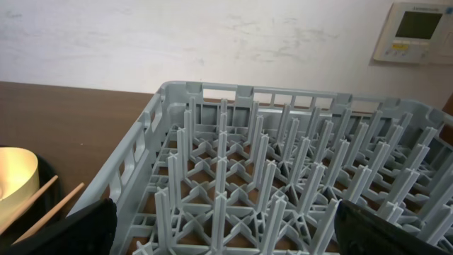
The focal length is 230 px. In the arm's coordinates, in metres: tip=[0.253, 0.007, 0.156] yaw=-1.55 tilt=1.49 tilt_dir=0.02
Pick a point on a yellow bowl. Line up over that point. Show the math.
Yellow bowl: at (16, 197)
Where the gripper would land: below the image
Gap right in the image: about -0.220 m
Gap up in the image: about 0.111 m
Image right, in the arm's axes = (cos(yaw), sin(yaw)) = (cos(-1.55), sin(-1.55)) = (0.021, -1.000)
Image up, in the arm's axes = (-sin(yaw), cos(yaw)) = (1.000, 0.021)
Move = gap right * image right + gap up * image up = -0.220 * (0.021, -1.000) + 0.111 * (1.000, 0.021) = (0.106, 0.222) m
Target = tip + move = (0.253, 0.007) + (0.106, 0.222) = (0.359, 0.229) m
Distance to move = sqrt(0.106^2 + 0.222^2) = 0.246 m
Lined up already (within 0.02 m)? 0.246 >= 0.02, so no
